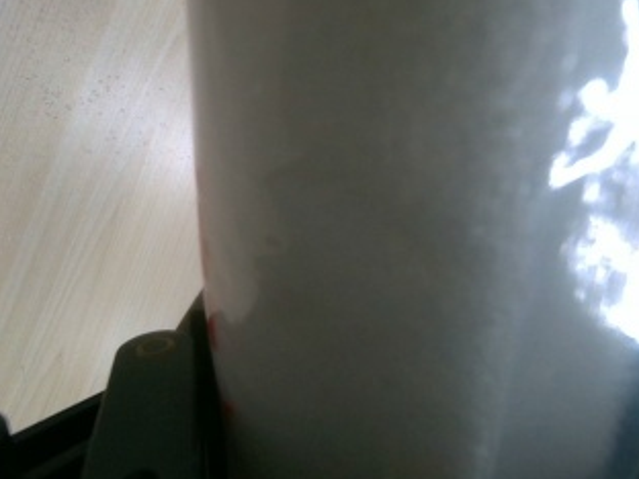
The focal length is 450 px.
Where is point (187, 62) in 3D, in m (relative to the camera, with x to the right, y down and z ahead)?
(-0.087, -0.117, 0.296)

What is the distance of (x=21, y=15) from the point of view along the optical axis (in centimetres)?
17.1

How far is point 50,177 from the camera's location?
0.709 ft

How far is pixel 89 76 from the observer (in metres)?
0.216

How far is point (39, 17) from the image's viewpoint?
17.9 cm

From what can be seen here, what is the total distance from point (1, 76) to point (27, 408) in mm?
193

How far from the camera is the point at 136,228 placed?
0.311m

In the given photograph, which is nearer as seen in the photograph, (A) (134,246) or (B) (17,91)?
(B) (17,91)

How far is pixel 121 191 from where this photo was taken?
279mm

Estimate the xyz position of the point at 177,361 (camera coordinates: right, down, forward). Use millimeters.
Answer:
(-23, 20, 72)

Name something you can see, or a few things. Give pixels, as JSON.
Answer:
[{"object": "bag", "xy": [431, 238]}]

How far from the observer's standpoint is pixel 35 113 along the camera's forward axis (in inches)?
7.65

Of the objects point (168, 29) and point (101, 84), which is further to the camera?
point (168, 29)

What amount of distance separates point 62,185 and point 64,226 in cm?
2.5

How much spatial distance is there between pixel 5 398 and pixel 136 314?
0.397 ft

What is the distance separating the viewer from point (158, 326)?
0.413 meters

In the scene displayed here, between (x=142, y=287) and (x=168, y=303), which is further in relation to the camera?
(x=168, y=303)

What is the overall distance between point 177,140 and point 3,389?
0.606 ft
